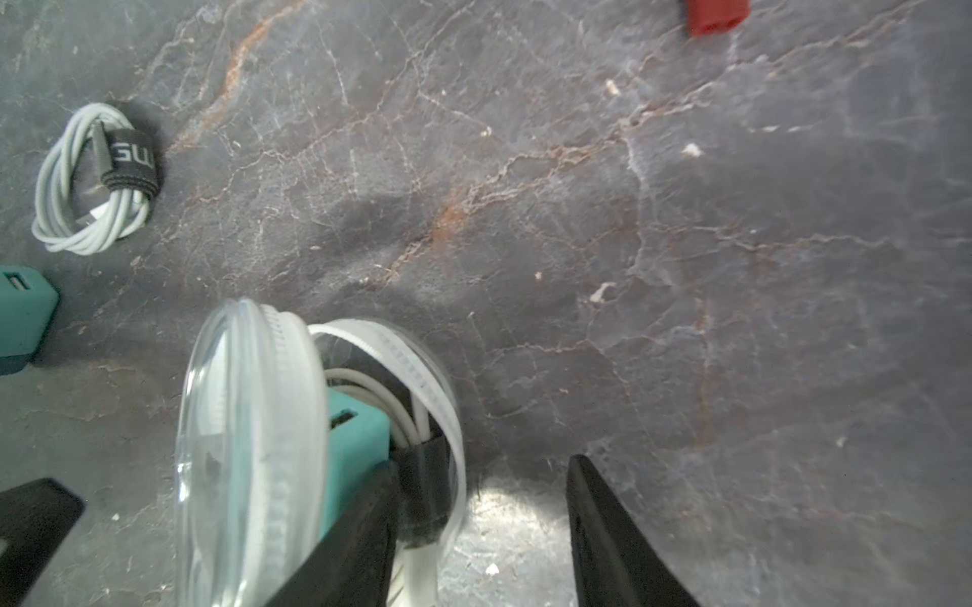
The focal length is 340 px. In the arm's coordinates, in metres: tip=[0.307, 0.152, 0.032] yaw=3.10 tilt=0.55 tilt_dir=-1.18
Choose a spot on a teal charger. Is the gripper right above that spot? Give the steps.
Teal charger: pixel (346, 449)
Spot straight below the gripper: (496, 455)
Gap right in the picture ≈ -0.030 m
Gap up in the picture ≈ 0.014 m
Picture right, in the arm's axes = (cos(yaw), sin(yaw)) = (cos(3.10), sin(3.10)) = (-0.999, 0.042)
Picture up, in the arm's axes = (-sin(yaw), cos(yaw)) = (-0.042, -0.999)
Move = gap right × picture right + gap up × picture up = -0.030 × (-0.999, 0.042) + 0.014 × (-0.042, -0.999) = (0.029, -0.015) m
Target = tip + move = (0.307, 0.152) + (0.029, -0.015) = (0.336, 0.137) m
Distance to move = √(0.029² + (-0.015)²) = 0.033 m
Lined up (within 0.02 m)? 0.033 ≥ 0.02, so no
